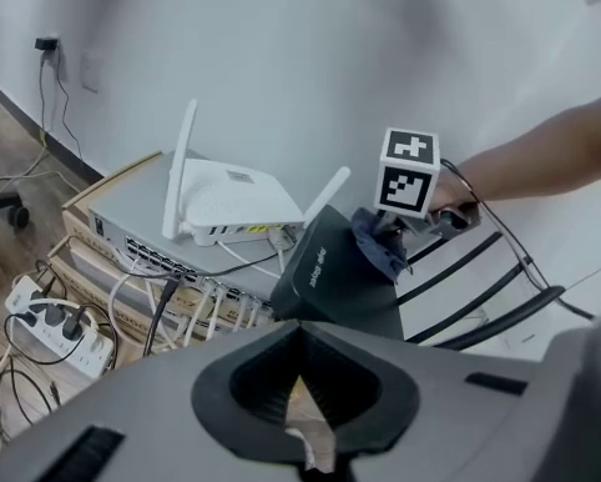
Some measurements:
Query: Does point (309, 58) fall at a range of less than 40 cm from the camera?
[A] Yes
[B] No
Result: [A] Yes
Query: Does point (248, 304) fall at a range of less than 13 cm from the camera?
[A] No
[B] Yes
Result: [A] No
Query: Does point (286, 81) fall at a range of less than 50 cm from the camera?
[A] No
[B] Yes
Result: [B] Yes
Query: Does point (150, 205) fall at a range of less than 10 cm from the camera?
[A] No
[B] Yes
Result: [A] No
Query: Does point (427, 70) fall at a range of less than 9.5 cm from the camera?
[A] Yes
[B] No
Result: [B] No
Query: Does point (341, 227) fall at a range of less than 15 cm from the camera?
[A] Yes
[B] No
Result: [B] No
